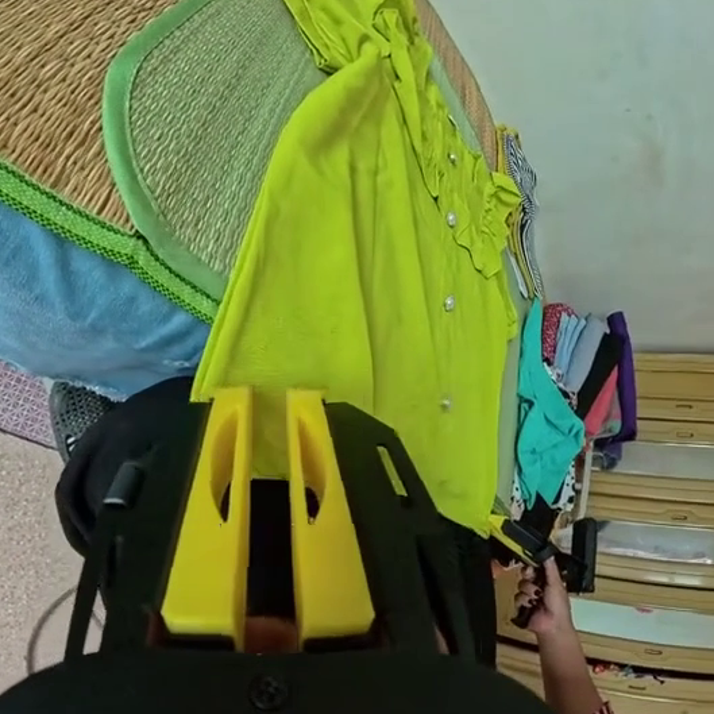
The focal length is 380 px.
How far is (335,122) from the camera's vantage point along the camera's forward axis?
30.5 centimetres

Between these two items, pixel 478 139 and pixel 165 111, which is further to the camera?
pixel 478 139

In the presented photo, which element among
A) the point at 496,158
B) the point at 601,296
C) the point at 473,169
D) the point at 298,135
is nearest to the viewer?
the point at 298,135

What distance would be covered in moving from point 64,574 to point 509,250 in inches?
52.43

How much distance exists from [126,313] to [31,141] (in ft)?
0.337

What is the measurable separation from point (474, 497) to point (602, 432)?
1340 millimetres

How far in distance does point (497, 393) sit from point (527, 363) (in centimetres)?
44.2

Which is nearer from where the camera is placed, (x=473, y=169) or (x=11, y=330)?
(x=11, y=330)

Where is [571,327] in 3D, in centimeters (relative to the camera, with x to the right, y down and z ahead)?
(94.8, -14.8, 156.3)

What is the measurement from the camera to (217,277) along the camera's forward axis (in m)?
0.196

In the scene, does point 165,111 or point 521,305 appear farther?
point 521,305

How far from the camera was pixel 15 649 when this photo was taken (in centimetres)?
39.8

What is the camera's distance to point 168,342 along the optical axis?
206 mm

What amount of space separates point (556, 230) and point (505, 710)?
1.665 metres

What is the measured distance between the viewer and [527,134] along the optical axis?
1070mm

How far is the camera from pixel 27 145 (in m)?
0.109

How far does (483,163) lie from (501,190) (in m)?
0.072

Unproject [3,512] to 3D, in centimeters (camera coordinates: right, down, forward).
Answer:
(-65.4, 28.1, 45.4)

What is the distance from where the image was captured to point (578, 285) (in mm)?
1640

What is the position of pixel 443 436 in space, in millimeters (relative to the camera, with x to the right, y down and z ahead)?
(116, 101, 492)

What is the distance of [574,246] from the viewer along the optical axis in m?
1.448

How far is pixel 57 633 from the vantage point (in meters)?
0.491

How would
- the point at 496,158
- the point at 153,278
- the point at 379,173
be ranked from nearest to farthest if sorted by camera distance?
the point at 153,278 → the point at 379,173 → the point at 496,158
